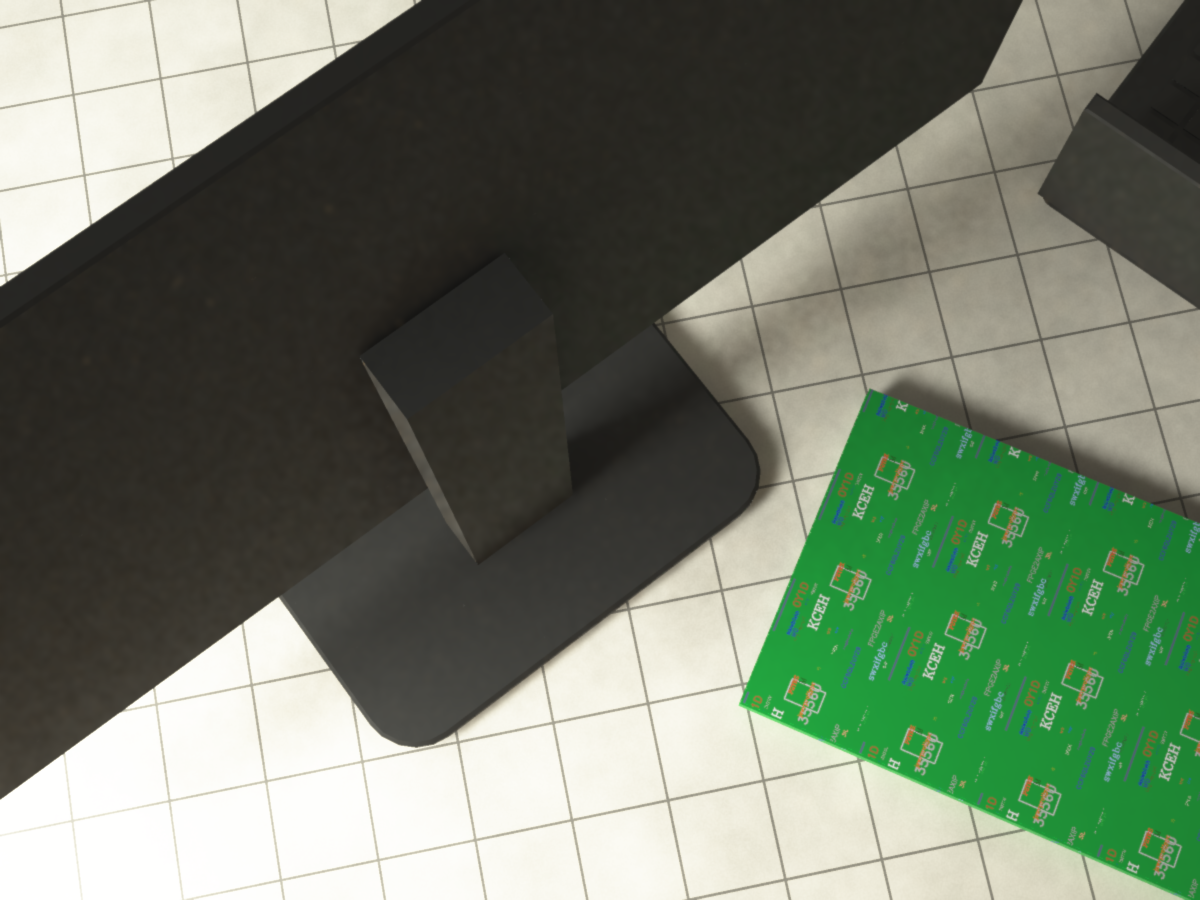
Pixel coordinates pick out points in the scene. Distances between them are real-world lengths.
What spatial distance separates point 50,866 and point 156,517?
30.6 cm

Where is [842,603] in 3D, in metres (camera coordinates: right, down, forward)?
(0.111, 0.071, 0.744)

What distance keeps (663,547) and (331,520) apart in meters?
0.18

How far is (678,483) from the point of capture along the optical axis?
759 mm

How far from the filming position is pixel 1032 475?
0.76 m

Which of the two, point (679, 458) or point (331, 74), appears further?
point (679, 458)

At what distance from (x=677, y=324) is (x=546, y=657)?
0.572 feet

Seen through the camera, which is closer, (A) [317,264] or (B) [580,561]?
(A) [317,264]

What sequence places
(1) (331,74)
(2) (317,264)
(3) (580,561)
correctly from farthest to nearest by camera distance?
1. (3) (580,561)
2. (2) (317,264)
3. (1) (331,74)

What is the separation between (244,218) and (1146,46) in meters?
0.59

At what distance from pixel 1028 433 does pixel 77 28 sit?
1.700 ft

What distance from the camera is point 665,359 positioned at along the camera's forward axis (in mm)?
773

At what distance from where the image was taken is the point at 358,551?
0.75m

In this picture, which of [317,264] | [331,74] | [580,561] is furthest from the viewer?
[580,561]

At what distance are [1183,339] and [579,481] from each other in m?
0.30

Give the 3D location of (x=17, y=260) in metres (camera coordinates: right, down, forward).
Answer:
(-0.287, -0.093, 0.797)

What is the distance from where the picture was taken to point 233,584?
2.020 ft

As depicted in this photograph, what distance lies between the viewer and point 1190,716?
731 mm

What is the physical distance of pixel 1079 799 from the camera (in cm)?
72.3

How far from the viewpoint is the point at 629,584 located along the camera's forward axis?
29.46 inches

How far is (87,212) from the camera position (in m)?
0.80

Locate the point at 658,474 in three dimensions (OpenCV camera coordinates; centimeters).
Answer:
(2.7, 1.2, 76.0)
